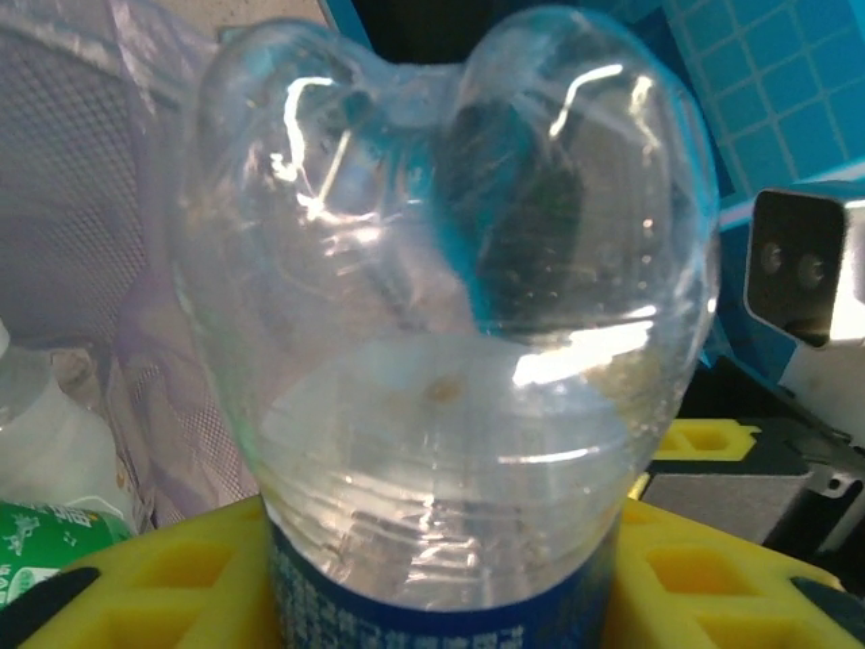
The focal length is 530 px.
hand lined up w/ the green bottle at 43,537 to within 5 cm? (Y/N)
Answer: N.
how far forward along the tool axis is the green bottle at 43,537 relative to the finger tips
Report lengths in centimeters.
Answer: 2.6
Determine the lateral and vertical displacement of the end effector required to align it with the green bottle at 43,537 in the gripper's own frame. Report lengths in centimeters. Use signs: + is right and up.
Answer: (-10.2, -3.8)
